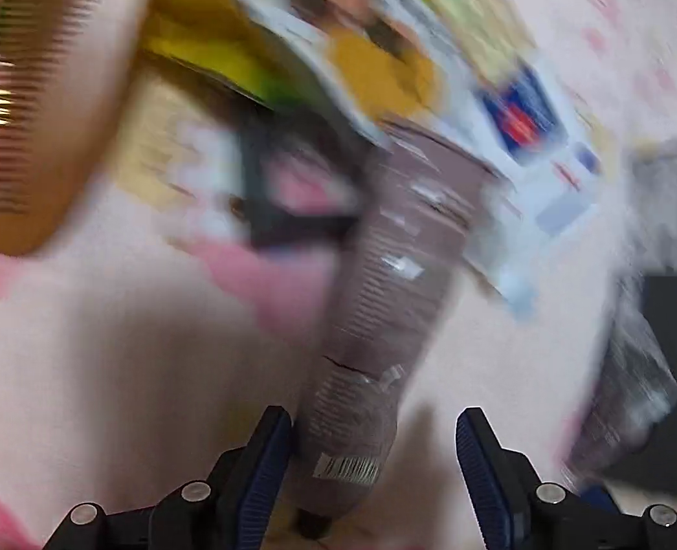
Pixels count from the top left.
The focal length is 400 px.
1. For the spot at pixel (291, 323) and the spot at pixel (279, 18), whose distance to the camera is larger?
the spot at pixel (291, 323)
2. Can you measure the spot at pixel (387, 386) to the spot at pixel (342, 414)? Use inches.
0.6 in
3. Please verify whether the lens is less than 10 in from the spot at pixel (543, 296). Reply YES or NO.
YES
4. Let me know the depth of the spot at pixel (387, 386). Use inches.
4.1 in
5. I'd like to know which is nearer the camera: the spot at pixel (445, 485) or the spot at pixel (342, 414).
the spot at pixel (342, 414)
